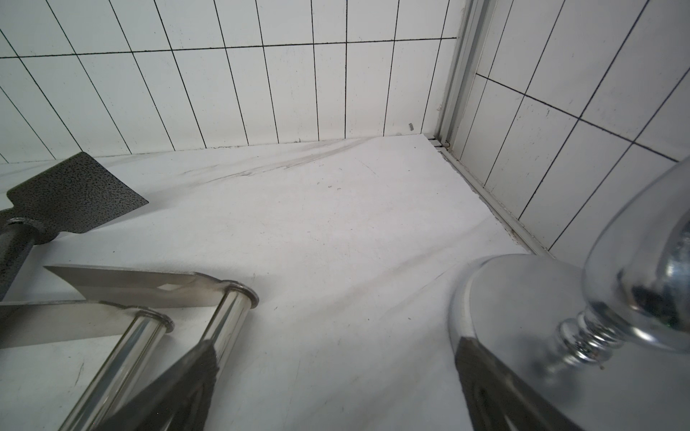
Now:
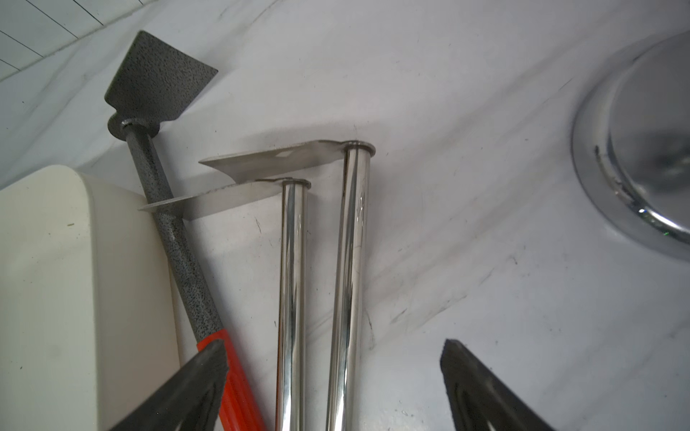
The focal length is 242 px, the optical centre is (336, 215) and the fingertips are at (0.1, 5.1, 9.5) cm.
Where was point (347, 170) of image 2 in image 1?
[218, 311]
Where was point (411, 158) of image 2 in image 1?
[298, 316]
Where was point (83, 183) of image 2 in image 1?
out of view
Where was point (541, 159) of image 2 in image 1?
[423, 342]
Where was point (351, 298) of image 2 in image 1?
out of view
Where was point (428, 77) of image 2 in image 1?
[331, 248]
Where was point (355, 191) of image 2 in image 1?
[216, 337]
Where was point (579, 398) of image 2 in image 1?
out of view
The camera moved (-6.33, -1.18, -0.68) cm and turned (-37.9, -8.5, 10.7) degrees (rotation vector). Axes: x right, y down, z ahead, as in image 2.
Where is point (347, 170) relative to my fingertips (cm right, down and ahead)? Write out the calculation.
Same point in image 1: (218, 311)
Lens distortion: small
Corrected for the turn = (218, 311) rotated by (37.9, 8.5, -10.7) degrees = (268, 160)
Disparity in x = 268 - 347 = -79 px
Pixels from centre = 268 - 336 = -68 px
Depth = (focal length * move right - pixels from centre * move ahead) / disparity = (242 * (-6.33) - (-68) * (-0.68)) / (-79) = (-1531.86 - 46.24) / (-79) = -1578.1 / (-79) = 20.0 cm
Right of the camera ≈ 0.9 cm
Down from the camera ≈ -3.5 cm
From the fingertips = (right, down, depth) - fingertips = (0.9, -3.5, 20.0) - (0.1, 5.1, 9.5) = (0.8, -8.6, 10.5) cm
Between the fingers? no
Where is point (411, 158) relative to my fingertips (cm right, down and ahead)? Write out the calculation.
Same point in image 1: (298, 316)
Lens distortion: small
Corrected for the turn = (298, 316) rotated by (37.9, 8.5, -10.7) degrees = (340, 151)
Disparity in x = 340 - 411 = -71 px
Pixels from centre = 340 - 336 = 4 px
Depth = (focal length * move right - pixels from centre * move ahead) / disparity = (242 * (-6.33) - 4 * (-0.68)) / (-71) = (-1531.86 - (-2.72)) / (-71) = -1529.14 / (-71) = 21.5 cm
Right of the camera ≈ 6.7 cm
Down from the camera ≈ -4.8 cm
From the fingertips = (right, down, depth) - fingertips = (6.7, -4.8, 21.5) - (0.1, 5.1, 9.5) = (6.6, -9.9, 12.0) cm
Between the fingers? no
